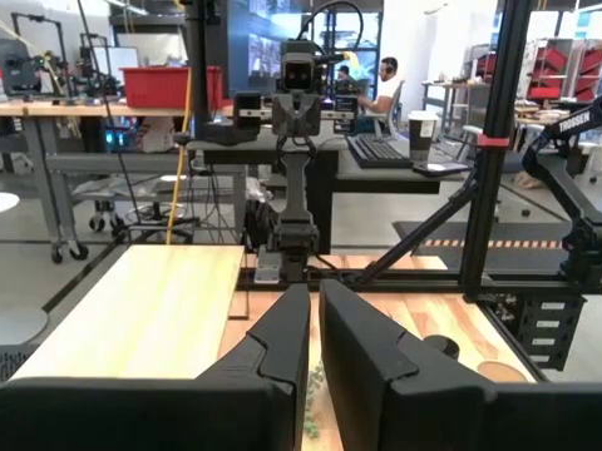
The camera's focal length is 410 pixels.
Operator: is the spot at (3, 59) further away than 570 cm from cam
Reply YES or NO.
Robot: NO
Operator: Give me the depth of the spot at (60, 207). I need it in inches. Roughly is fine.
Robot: 100 in
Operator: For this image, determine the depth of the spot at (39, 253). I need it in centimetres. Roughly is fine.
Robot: 242 cm
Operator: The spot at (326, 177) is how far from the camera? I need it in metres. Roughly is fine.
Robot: 1.19 m
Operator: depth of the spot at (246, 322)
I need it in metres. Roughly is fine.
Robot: 0.69 m
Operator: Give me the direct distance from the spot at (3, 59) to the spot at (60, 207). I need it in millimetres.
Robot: 1121 mm
